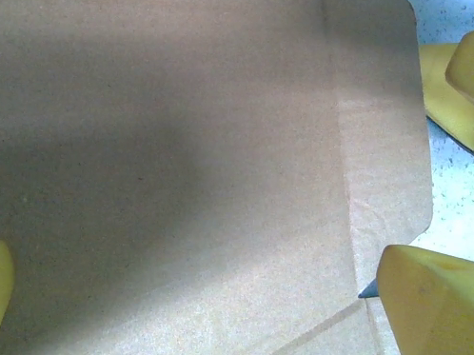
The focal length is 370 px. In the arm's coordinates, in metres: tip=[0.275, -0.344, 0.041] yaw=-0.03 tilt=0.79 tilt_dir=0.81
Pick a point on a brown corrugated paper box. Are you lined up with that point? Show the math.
Brown corrugated paper box: at (140, 92)
Spot straight below the gripper: (142, 243)
Offset right in the image ≈ -0.001 m
Offset up in the image ≈ 0.048 m
Image right, in the arm's axes = (cos(yaw), sin(yaw)) = (cos(-0.03), sin(-0.03)) = (1.000, -0.030)
Image up, in the arm's axes = (-sin(yaw), cos(yaw)) = (0.030, 1.000)
Move = offset right * image right + offset up * image up = -0.001 * (1.000, -0.030) + 0.048 * (0.030, 1.000) = (0.000, 0.048) m
New position = tip + move = (0.275, -0.344) + (0.000, 0.048) = (0.275, -0.296) m
Length of the move = sqrt(0.000^2 + 0.048^2) = 0.048 m
Lined up (within 0.02 m)? 0.048 >= 0.02, so no
